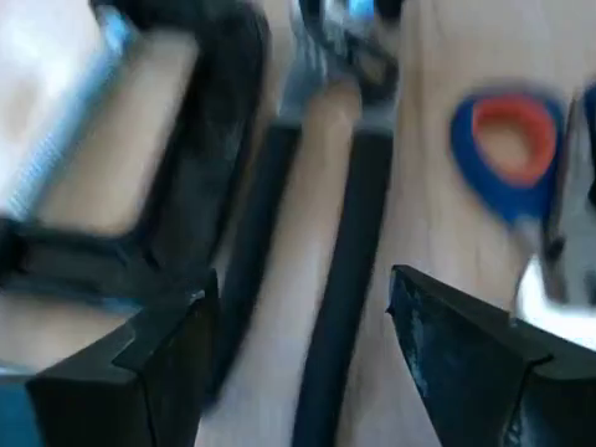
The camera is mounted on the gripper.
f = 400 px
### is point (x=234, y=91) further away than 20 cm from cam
no

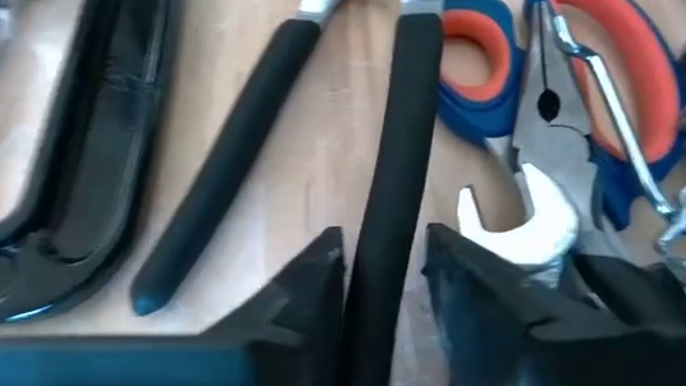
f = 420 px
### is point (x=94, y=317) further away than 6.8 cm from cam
yes

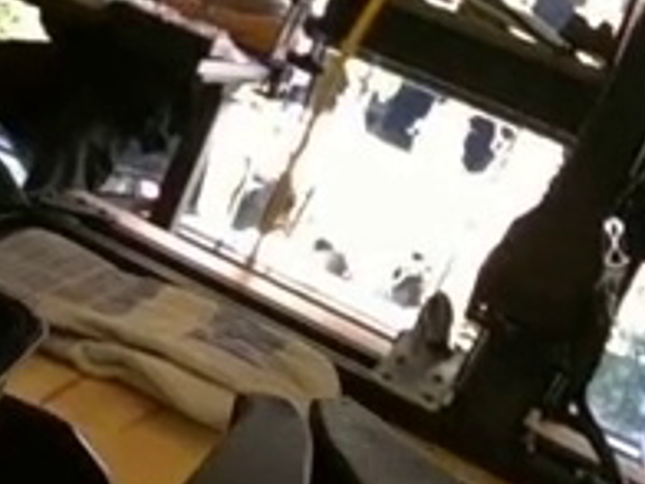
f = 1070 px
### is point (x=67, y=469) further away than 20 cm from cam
yes

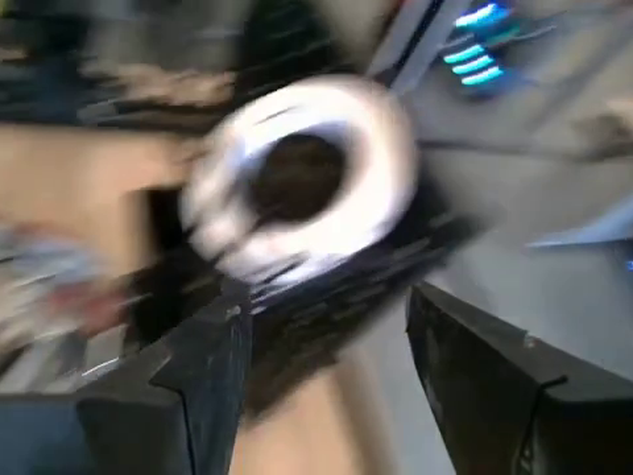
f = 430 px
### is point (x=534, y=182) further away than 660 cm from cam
no

